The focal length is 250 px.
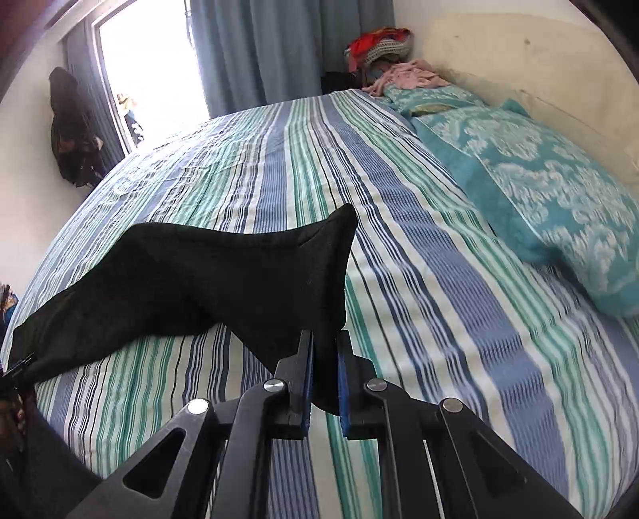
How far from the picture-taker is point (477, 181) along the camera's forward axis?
299mm

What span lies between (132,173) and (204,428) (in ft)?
3.702

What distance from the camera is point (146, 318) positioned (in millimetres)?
222

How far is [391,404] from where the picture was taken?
0.216ft

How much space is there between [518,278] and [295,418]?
288 millimetres

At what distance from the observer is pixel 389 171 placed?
1.392 feet

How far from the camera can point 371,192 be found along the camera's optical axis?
0.381 metres

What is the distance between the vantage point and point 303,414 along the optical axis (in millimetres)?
66

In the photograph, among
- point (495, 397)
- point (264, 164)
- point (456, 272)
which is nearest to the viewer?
point (495, 397)

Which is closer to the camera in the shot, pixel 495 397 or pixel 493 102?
pixel 495 397

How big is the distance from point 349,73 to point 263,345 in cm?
217.6

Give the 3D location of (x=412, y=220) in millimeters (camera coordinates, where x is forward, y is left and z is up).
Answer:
(316, -122, 74)

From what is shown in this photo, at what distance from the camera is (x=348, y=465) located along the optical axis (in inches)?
5.36

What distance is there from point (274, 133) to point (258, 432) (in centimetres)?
82.2

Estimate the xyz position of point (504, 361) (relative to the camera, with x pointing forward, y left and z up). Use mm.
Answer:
(166, -161, -77)

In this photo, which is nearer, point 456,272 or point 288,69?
point 456,272

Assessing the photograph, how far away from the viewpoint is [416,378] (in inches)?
6.95

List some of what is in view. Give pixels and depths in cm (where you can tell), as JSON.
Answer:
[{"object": "teal patterned pillow", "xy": [539, 200]}, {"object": "black pants", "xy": [224, 276]}, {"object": "striped bedsheet", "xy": [399, 248], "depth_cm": 28.3}]
